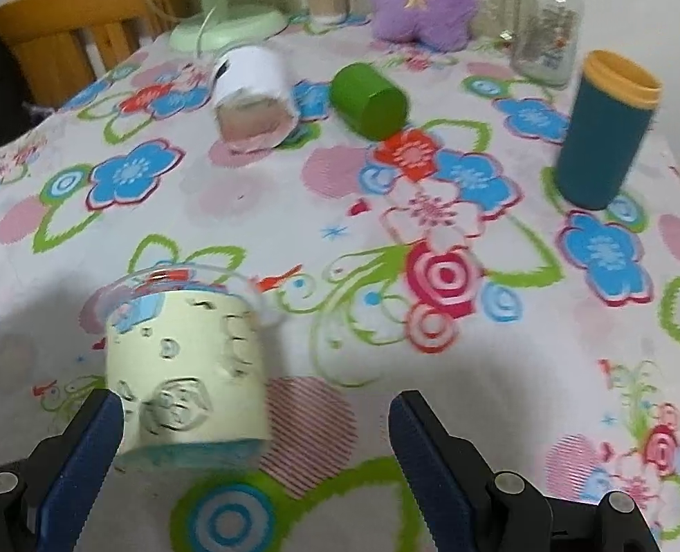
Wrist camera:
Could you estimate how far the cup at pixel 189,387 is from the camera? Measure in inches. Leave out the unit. 5
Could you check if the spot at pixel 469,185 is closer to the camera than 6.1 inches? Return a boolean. false
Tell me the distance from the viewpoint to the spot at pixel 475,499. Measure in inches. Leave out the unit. 3
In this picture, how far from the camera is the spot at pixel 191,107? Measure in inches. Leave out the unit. 15
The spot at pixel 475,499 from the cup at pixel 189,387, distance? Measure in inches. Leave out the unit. 4
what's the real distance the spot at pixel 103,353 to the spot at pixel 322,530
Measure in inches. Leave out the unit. 6
